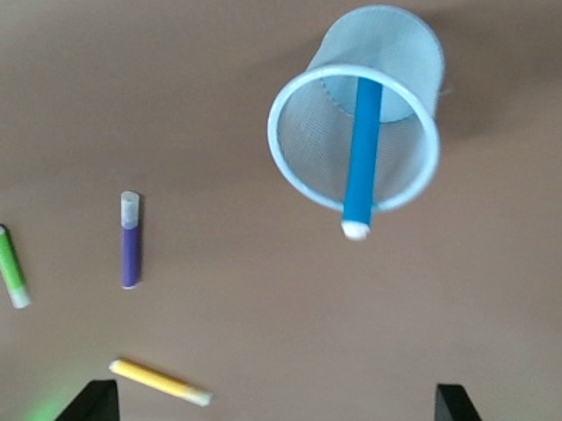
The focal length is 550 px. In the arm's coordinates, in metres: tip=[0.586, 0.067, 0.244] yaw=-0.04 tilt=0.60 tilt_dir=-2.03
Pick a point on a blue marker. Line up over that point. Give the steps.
Blue marker: pixel (128, 199)
Where the gripper would land: (385, 104)
Offset right in the picture ≈ -0.232 m
Offset up in the picture ≈ -0.154 m
Picture right, in the arm's axes = (cos(yaw), sin(yaw)) = (cos(-0.04), sin(-0.04)) = (0.999, -0.040)
Picture up, in the arm's axes = (-sin(yaw), cos(yaw)) = (0.040, 0.999)
Move = offset right × picture right + offset up × picture up = -0.232 × (0.999, -0.040) + (-0.154) × (0.040, 0.999) = (-0.238, -0.145) m
New position = tip + move = (0.586, 0.067) + (-0.238, -0.145) = (0.348, -0.078) m
Length of the move = √((-0.238)² + (-0.145)²) = 0.279 m
Lined up to begin with (within 0.02 m)? 0.279 ≥ 0.02, so no
